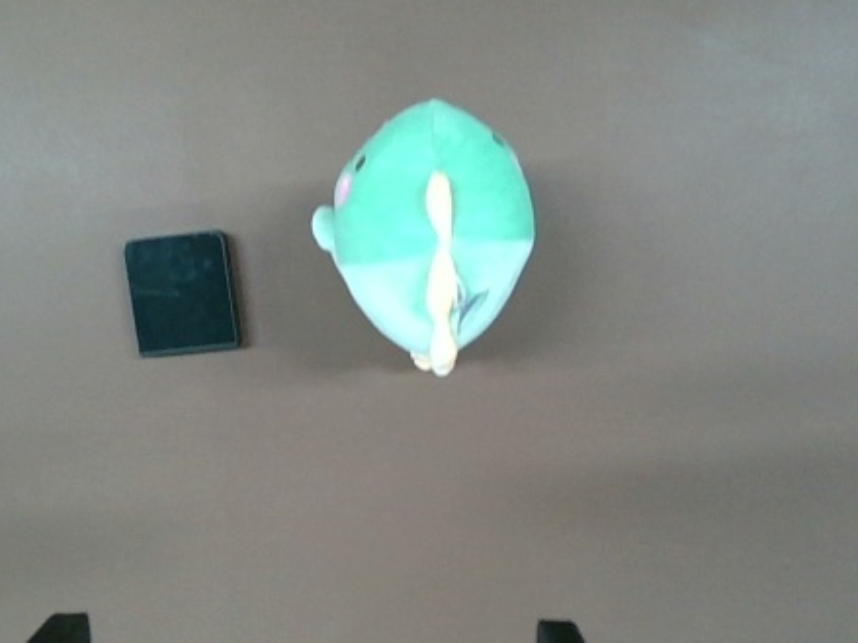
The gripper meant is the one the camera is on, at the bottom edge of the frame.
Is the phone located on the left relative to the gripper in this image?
yes
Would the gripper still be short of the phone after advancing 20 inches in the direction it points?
no
